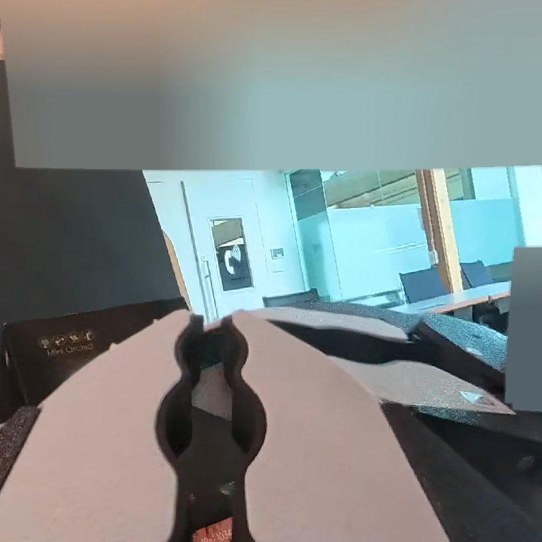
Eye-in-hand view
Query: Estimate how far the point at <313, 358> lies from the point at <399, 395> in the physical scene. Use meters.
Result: 0.044 m
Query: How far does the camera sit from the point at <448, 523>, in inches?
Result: 2.8 in
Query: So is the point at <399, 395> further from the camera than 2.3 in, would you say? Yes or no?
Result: yes
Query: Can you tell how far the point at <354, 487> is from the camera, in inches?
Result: 3.0 in
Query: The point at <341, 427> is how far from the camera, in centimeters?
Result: 8.8 cm
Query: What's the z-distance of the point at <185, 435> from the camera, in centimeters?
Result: 10.0 cm
